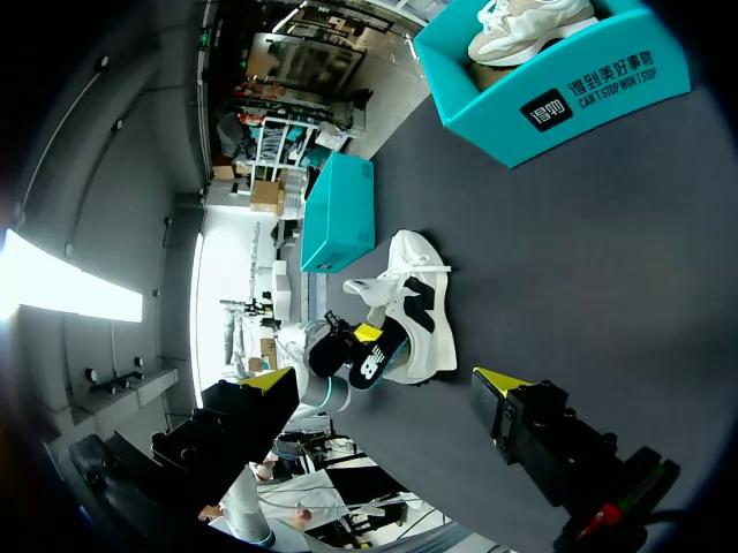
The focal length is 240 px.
* **the surface at (339, 110) distance to camera:** 2.7 m
* **the surface at (291, 361) z distance from camera:** 0.5 m
* **the surface at (203, 324) camera distance:** 3.7 m
* **the surface at (479, 196) depth from viewpoint:** 0.4 m
